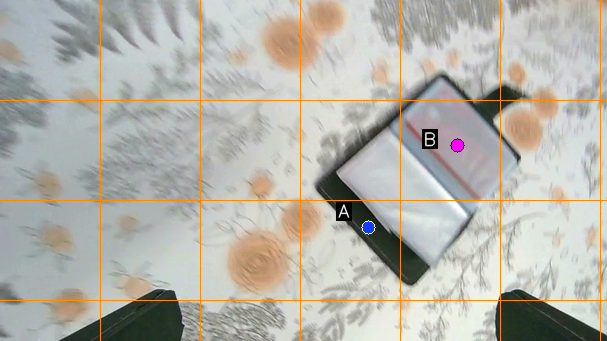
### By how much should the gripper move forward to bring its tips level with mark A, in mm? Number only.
145

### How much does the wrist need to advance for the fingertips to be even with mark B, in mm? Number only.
190

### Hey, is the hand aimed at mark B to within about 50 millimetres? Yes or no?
No.

